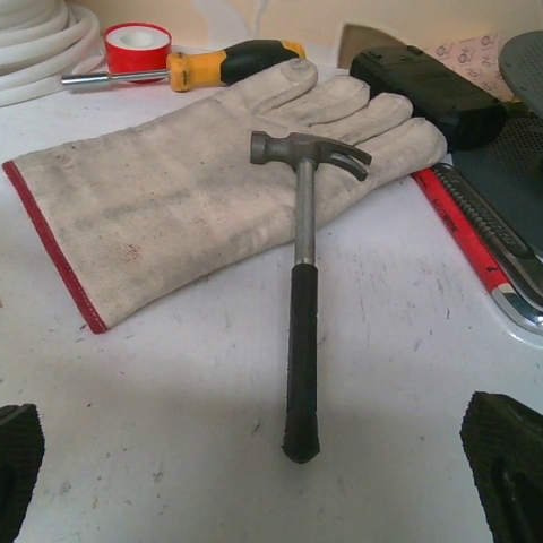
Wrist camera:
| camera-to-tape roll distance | 331 mm |
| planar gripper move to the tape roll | Left 85 mm; up 75 mm |
